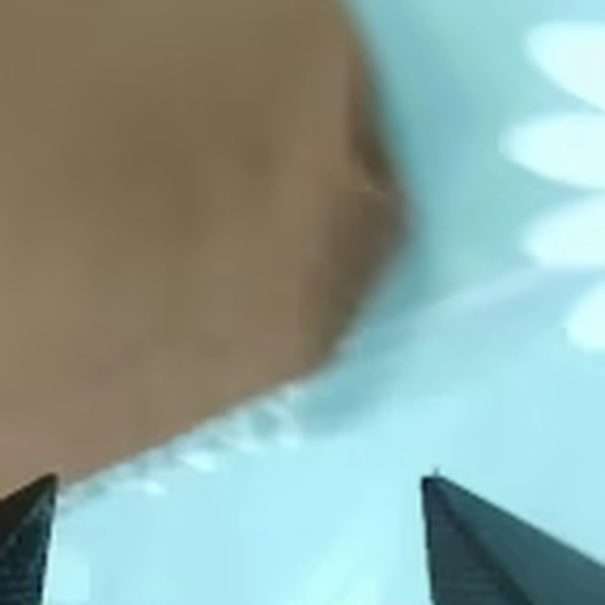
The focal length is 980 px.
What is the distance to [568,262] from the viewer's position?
230 mm

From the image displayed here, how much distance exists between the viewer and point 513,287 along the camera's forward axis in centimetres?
23.7

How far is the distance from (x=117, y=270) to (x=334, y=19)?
9.6 centimetres

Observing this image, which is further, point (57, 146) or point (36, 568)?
point (57, 146)

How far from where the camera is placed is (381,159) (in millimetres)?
239

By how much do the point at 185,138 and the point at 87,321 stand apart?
0.067m

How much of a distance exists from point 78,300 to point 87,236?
0.021 metres

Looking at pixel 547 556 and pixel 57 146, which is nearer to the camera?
pixel 547 556

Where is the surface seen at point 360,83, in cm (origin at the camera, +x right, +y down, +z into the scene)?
(1.4, -5.2, 23.5)

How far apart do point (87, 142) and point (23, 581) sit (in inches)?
5.49

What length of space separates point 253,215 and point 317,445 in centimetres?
6.7

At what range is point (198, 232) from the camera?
26.5 centimetres

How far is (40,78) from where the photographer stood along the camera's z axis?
271mm

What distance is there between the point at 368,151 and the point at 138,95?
0.066 meters

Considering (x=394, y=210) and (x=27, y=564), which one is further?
(x=394, y=210)

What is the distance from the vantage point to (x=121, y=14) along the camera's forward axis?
255 mm

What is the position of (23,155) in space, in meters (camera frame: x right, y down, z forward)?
(-0.081, -0.043, 0.280)

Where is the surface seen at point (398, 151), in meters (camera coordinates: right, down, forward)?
(0.023, -0.036, 0.237)

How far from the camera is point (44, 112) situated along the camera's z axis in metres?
0.273

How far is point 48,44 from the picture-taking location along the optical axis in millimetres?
267

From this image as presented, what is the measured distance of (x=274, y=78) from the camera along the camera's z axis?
0.799ft
